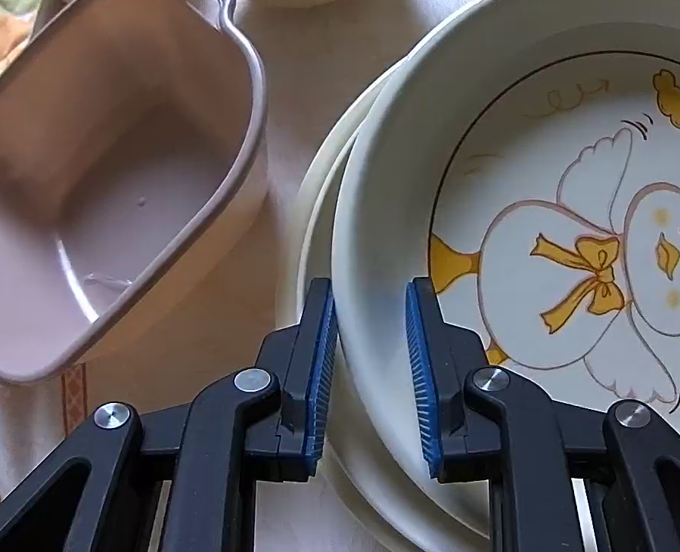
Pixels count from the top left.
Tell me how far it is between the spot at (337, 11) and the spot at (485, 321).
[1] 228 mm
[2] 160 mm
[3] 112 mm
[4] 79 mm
[2]
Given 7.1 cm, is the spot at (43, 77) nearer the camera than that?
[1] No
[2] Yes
[1]
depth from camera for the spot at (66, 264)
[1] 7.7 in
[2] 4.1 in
[1]
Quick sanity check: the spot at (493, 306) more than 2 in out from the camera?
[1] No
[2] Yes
[2]
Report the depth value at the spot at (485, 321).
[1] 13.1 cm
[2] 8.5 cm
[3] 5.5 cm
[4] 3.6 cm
[1]
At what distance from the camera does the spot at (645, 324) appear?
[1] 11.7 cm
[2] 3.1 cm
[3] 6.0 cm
[1]
